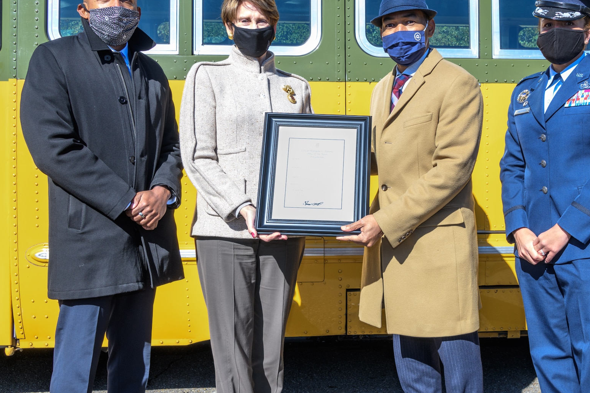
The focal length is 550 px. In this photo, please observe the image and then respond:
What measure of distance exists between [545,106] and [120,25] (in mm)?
1770

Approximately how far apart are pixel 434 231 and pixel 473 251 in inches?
7.4

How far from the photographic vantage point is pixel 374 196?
2997 mm

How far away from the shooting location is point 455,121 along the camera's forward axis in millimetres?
2112

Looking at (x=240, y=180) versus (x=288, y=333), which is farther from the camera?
(x=288, y=333)

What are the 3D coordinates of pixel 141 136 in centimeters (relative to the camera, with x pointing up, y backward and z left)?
(24, -225, 62)

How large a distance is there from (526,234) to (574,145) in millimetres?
402

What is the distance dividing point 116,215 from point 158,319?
1183 millimetres

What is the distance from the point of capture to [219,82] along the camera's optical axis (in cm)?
228

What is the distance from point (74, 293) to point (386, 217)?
1.22 m

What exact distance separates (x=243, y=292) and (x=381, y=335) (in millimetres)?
1952

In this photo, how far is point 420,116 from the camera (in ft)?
7.08

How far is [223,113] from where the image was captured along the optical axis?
2259mm

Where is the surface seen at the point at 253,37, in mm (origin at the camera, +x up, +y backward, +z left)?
(651, -2252, 168)

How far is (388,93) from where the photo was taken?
7.62 feet

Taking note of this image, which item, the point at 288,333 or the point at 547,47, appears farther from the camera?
the point at 288,333

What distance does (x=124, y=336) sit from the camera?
92.6 inches

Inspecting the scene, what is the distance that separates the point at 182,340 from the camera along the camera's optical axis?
3.16 meters

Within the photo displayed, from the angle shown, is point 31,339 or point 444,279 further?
point 31,339

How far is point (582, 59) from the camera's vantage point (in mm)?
2203

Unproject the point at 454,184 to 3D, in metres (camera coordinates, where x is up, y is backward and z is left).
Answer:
(0.05, -2.10, -0.61)
